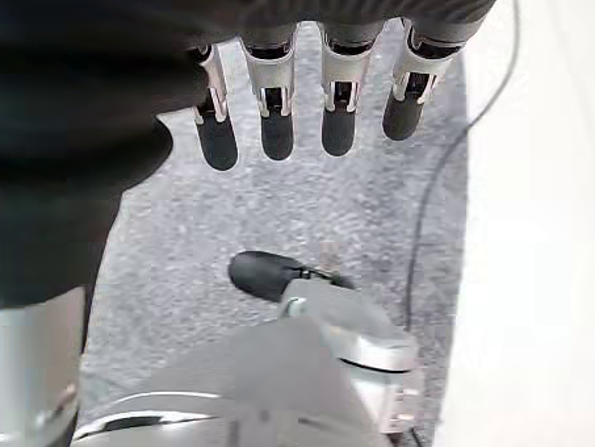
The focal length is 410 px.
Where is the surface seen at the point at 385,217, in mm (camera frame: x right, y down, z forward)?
(131, -7, 605)

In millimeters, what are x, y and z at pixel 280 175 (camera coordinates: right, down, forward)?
(-24, -72, 644)

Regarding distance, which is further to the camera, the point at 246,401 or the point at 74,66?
the point at 246,401

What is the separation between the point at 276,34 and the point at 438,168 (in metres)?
0.53

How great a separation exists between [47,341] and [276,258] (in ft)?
1.54

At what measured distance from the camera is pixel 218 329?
592mm

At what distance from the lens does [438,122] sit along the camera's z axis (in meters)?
0.63

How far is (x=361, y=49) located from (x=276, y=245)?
19.00 inches

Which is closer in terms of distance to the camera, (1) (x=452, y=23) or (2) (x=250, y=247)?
(1) (x=452, y=23)

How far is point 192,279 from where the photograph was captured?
2.032ft

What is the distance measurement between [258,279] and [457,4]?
0.45 m

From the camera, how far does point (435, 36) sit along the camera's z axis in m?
0.12

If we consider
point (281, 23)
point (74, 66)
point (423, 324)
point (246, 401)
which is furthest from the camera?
point (423, 324)

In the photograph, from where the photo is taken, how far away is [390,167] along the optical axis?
0.62m

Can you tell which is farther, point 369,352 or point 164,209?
point 164,209

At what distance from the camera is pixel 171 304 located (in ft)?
2.01

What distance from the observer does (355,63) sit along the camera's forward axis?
0.15m

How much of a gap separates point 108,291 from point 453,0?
0.65 m

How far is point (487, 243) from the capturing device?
0.57 m

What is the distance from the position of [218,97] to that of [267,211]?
1.559 feet

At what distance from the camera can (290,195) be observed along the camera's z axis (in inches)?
24.92

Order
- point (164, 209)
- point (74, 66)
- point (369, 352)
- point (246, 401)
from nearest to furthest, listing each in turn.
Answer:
point (74, 66) < point (246, 401) < point (369, 352) < point (164, 209)

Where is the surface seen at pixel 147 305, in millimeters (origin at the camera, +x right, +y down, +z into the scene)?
(-223, 125, 618)
